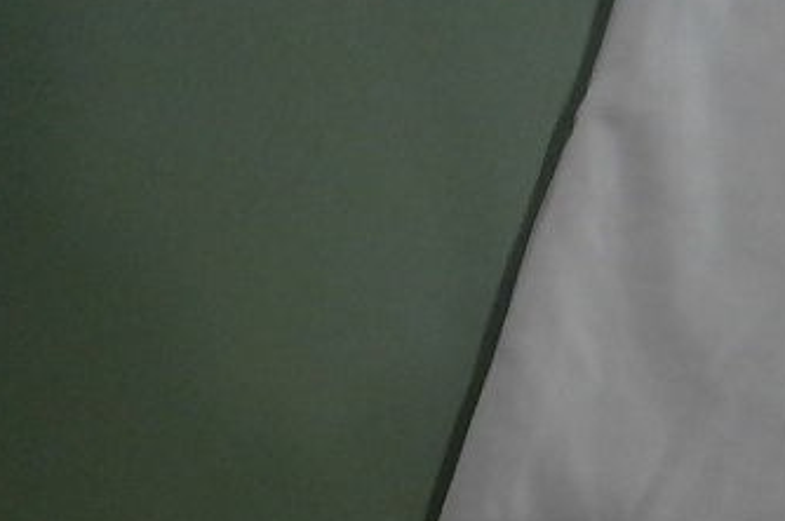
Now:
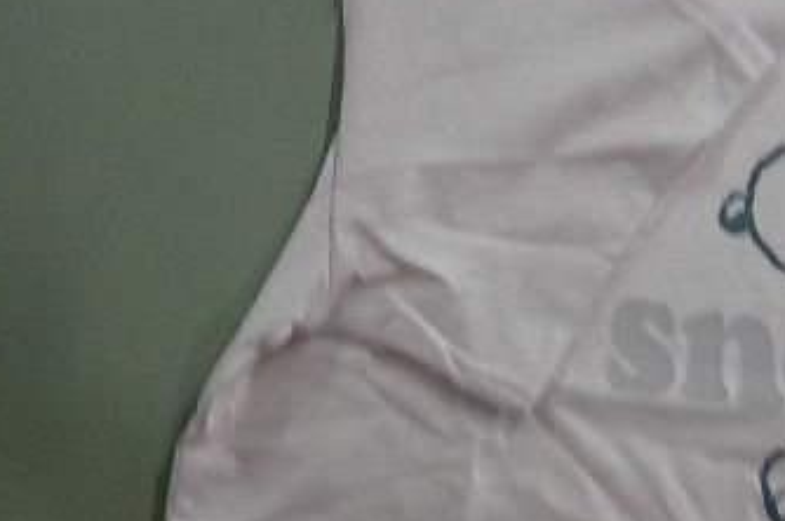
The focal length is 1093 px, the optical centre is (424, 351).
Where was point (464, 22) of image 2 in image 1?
out of view
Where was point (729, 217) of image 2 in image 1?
out of view
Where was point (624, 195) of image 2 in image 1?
out of view
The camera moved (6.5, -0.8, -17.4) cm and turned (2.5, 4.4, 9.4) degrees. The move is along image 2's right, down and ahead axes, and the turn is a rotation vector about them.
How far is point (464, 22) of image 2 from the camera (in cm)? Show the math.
In image 1: out of view, so can't triangulate
Depth by eye ~ 39.6 cm
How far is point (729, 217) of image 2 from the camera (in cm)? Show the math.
In image 1: out of view, so can't triangulate
Depth by eye ~ 40.2 cm
